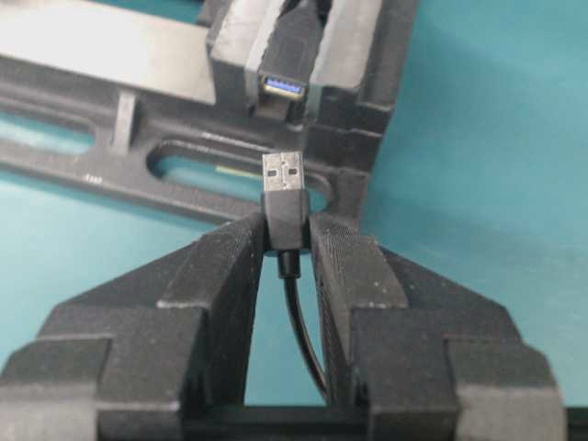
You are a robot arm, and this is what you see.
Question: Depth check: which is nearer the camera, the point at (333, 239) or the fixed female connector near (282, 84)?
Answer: point at (333, 239)

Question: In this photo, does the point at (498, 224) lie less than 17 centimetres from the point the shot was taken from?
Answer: nope

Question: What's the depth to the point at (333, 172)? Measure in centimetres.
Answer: 28.0

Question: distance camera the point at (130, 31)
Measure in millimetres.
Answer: 262

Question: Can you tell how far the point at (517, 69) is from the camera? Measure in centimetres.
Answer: 31.6

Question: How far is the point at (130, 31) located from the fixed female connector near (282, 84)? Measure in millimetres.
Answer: 80

